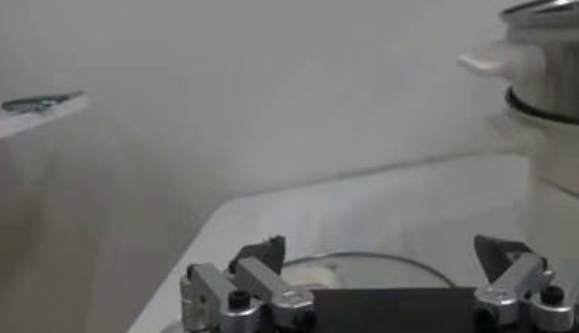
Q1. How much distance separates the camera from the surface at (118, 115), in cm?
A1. It's roughly 76.7 cm from the lens.

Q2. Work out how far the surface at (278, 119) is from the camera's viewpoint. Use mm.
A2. It's 726 mm away.

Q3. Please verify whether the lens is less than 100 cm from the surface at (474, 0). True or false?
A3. true

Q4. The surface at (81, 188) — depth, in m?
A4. 0.821 m, roughly.

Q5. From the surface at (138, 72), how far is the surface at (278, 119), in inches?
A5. I'd say 8.7 in.

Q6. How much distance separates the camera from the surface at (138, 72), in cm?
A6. It's roughly 73.8 cm from the lens.

